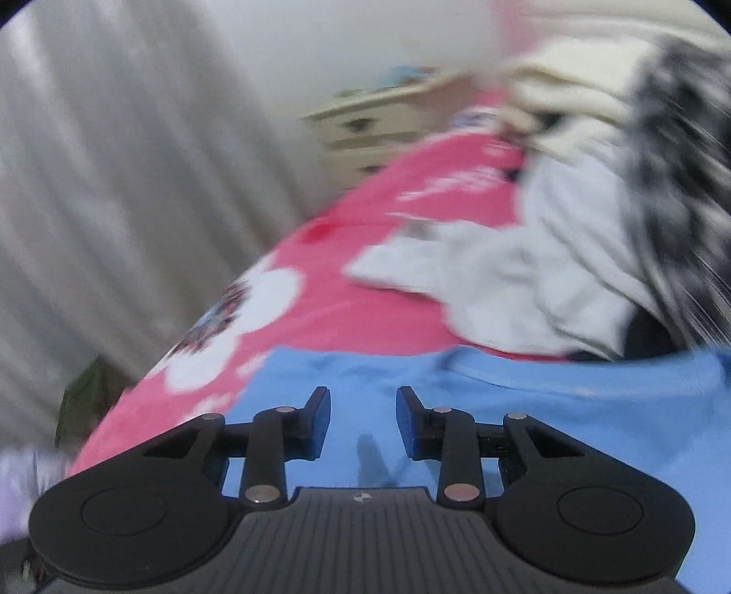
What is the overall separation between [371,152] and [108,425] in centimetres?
111.8

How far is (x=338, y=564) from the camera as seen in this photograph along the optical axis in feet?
0.124

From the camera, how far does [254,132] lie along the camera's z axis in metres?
1.102

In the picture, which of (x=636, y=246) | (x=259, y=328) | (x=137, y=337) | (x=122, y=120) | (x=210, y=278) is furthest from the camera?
(x=210, y=278)

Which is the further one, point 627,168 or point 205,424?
point 627,168

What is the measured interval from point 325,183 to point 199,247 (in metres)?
0.633

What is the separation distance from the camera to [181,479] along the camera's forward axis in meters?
0.055

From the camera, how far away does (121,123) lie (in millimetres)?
765

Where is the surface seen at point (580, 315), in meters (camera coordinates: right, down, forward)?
(0.151, 0.003, 0.202)

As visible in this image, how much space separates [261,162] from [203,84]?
388 millimetres

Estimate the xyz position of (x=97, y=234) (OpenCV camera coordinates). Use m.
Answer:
(-0.859, -0.252, 0.833)

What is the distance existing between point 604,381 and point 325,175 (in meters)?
1.454

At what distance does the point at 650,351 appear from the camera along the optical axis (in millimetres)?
160

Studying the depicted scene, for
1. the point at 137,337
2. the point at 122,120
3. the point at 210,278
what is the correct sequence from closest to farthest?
the point at 122,120 < the point at 137,337 < the point at 210,278

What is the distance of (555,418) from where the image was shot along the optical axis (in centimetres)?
17.4

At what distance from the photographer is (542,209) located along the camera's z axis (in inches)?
10.54

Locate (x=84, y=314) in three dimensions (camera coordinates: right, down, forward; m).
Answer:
(-0.935, 0.006, 0.859)

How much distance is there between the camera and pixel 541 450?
73mm

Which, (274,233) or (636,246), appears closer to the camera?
(636,246)

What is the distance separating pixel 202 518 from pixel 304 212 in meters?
1.382

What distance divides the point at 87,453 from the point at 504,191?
0.596m

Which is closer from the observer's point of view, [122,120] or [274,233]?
[122,120]

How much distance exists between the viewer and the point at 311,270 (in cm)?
37.4
